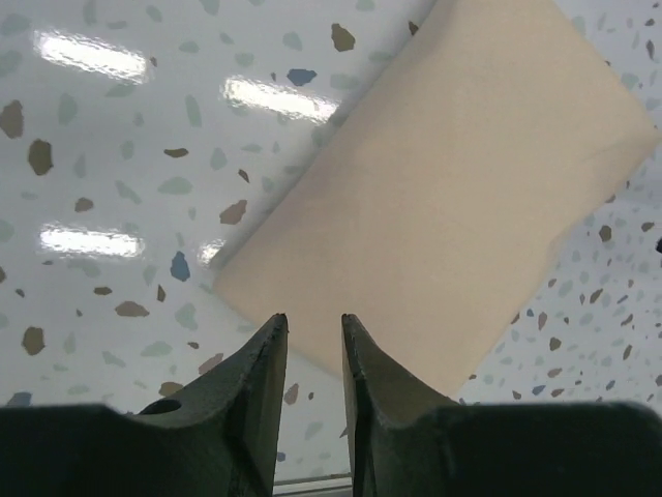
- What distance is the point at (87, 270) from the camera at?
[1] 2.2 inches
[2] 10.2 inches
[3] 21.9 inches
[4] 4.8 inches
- 2
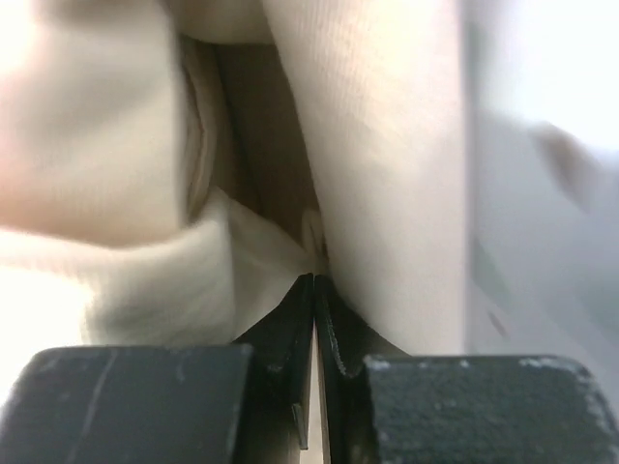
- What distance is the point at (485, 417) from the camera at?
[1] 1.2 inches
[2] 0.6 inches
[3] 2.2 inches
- 1
